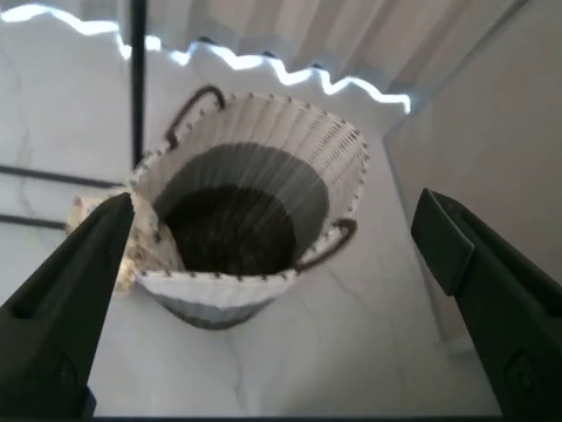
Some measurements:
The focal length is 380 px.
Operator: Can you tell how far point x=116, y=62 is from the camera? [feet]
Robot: around 4.1 feet
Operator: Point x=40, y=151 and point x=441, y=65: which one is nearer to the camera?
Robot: point x=40, y=151
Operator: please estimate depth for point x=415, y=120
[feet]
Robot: around 4.6 feet
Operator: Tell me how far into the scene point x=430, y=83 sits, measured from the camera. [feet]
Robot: around 4.7 feet
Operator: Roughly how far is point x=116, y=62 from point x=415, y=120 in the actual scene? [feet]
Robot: around 3.5 feet
